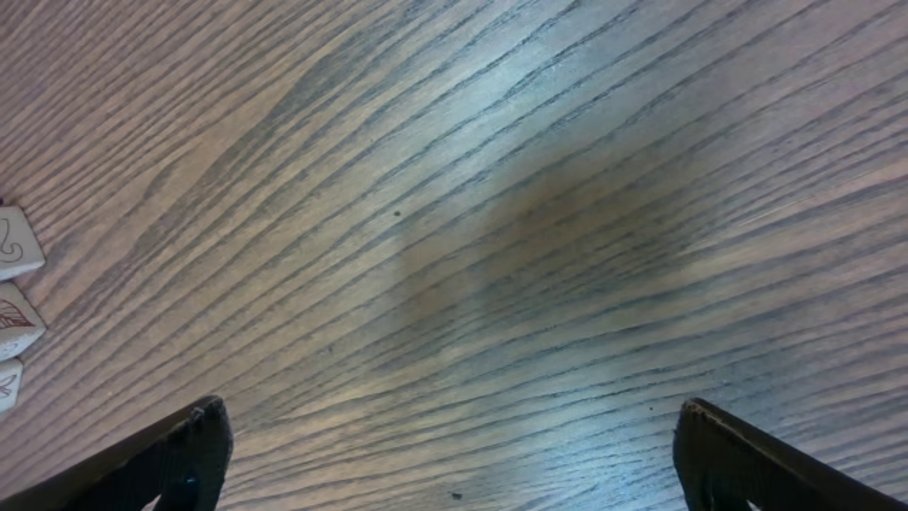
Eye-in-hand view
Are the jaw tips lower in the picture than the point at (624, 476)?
no
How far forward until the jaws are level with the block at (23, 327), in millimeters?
around 120 mm
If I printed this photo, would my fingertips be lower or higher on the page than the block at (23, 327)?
lower
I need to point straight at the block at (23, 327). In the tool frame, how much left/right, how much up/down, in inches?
left: 8.5 in, down: 2.3 in
